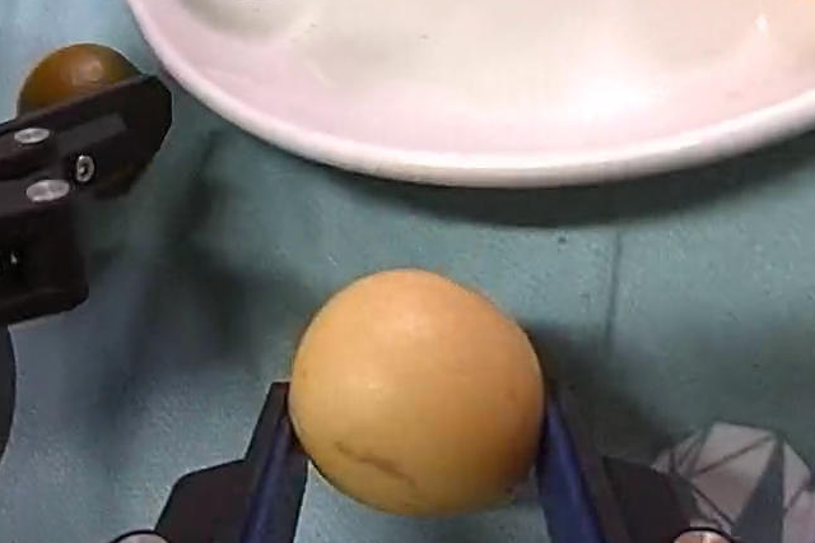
Which way, up or down in the image, would the white plate at pixel [524, 55] have to slide to end up at the pale round fruit at pixel [418, 384]?

down

The pale round fruit at pixel [418, 384] is staying where it is; to get the white plate at pixel [524, 55] there, must it go farther from the camera or closer to it?

closer

Is the pale round fruit at pixel [418, 384] too wide to fit between gripper fingers opened all the way to 2.3cm? Write 1 for yes and 0 for no.

1

